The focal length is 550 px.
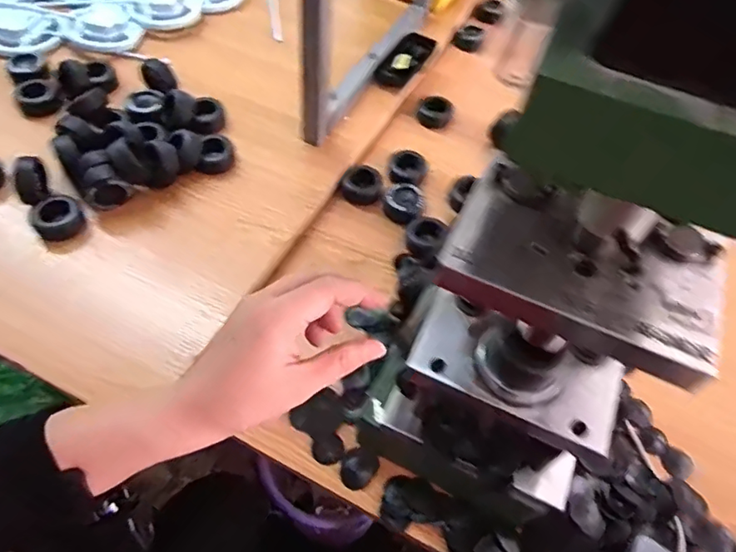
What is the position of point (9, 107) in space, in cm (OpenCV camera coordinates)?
(-45.4, -21.3, 69.0)

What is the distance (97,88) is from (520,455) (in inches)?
24.52

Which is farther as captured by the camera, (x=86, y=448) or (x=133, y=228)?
(x=133, y=228)

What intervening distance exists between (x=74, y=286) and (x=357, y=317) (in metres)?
0.28

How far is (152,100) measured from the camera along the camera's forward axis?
0.67 metres

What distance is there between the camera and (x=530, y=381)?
355mm

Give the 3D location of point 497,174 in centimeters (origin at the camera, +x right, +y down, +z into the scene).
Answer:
(7.4, -5.8, 31.3)

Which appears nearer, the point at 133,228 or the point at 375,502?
the point at 375,502

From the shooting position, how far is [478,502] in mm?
468

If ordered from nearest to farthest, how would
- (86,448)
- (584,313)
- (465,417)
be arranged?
(584,313), (86,448), (465,417)

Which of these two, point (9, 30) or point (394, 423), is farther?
point (9, 30)

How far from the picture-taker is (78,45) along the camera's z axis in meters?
0.73

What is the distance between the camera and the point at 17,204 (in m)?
0.59

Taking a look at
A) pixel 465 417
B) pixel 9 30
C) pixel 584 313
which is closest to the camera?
pixel 584 313

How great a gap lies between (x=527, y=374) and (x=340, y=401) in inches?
8.24

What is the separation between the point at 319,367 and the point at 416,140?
481 millimetres

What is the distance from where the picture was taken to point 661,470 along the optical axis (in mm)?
514

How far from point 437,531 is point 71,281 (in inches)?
16.39

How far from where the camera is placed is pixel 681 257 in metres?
0.30

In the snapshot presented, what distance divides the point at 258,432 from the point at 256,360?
0.621ft

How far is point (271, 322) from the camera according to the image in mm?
310

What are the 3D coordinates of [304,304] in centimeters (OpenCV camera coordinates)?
(-3.7, 1.7, 31.8)

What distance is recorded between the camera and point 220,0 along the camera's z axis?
815mm
